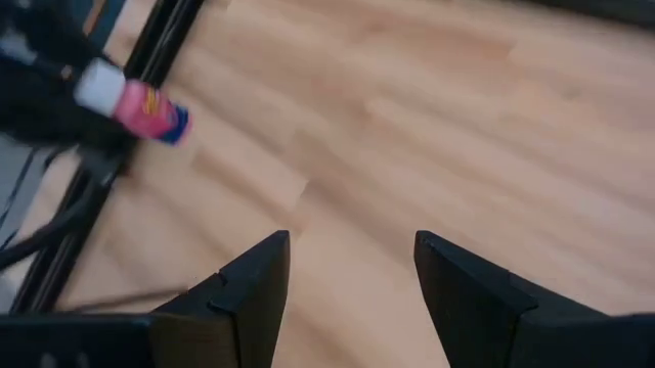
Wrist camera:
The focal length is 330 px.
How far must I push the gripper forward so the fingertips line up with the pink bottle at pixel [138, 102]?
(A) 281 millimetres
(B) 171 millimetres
B

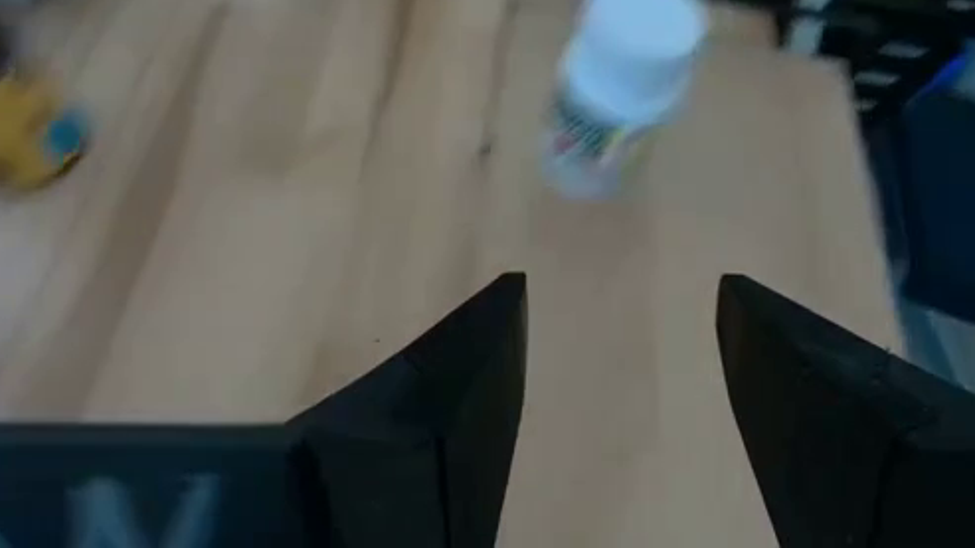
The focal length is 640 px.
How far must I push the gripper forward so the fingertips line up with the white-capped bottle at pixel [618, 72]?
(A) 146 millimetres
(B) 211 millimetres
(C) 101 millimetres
A

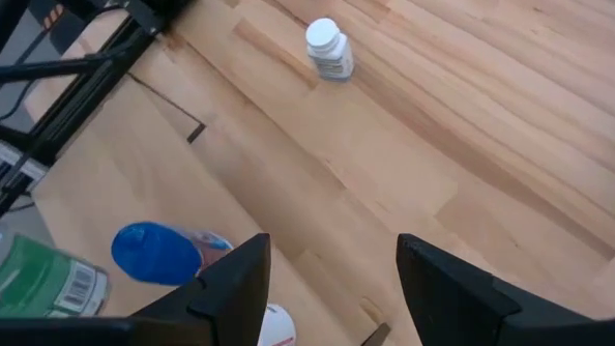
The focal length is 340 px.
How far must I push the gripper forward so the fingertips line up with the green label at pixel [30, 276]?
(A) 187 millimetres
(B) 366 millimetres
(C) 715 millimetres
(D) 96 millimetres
D

